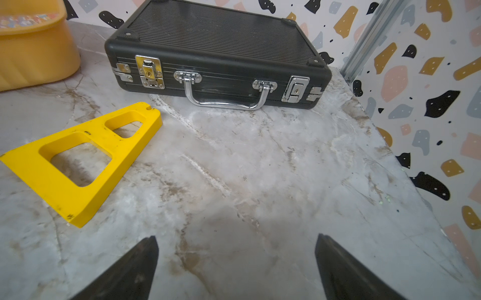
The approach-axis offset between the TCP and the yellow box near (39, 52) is 159 mm.
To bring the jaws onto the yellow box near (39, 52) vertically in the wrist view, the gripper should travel 95 mm up.
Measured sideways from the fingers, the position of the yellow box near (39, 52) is 234 mm left.
